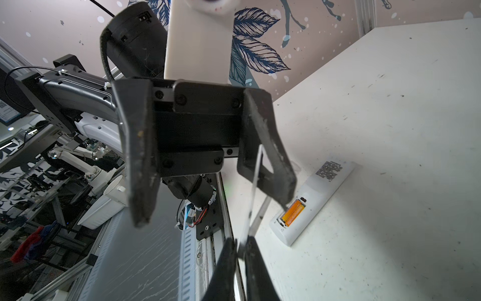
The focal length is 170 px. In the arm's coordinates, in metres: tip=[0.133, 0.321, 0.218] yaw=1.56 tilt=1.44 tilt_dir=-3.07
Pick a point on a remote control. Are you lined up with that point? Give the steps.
Remote control: pixel (322, 187)
Where the gripper would land if it went straight down: (237, 244)
Gap right in the image ≈ 0.063 m
Gap up in the image ≈ 0.153 m
Image right, in the arm's axes = (cos(yaw), sin(yaw)) = (cos(1.56), sin(1.56)) = (0.011, 1.000)
Image up, in the arm's axes = (-sin(yaw), cos(yaw)) = (-1.000, 0.011)
Move = gap right · image right + gap up · image up = 0.063 · (0.011, 1.000) + 0.153 · (-1.000, 0.011) = (-0.152, 0.065) m
Target = tip + move = (0.133, 0.321) + (-0.152, 0.065) = (-0.019, 0.386) m
Distance to move = √((-0.152)² + 0.065²) = 0.165 m
Lined up (within 0.02 m)? 0.165 ≥ 0.02, so no
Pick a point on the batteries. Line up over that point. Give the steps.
Batteries: pixel (292, 212)
Where the gripper would land if it went straight down: (237, 244)
Gap right in the image ≈ 0.003 m
Gap up in the image ≈ 0.130 m
Image right, in the arm's axes = (cos(yaw), sin(yaw)) = (cos(1.56), sin(1.56)) = (0.011, 1.000)
Image up, in the arm's axes = (-sin(yaw), cos(yaw)) = (-1.000, 0.011)
Move = gap right · image right + gap up · image up = 0.003 · (0.011, 1.000) + 0.130 · (-1.000, 0.011) = (-0.130, 0.004) m
Target = tip + move = (0.133, 0.321) + (-0.130, 0.004) = (0.003, 0.325) m
Distance to move = √((-0.130)² + 0.004²) = 0.130 m
Lined up before the move (within 0.02 m)? 0.130 ≥ 0.02, so no
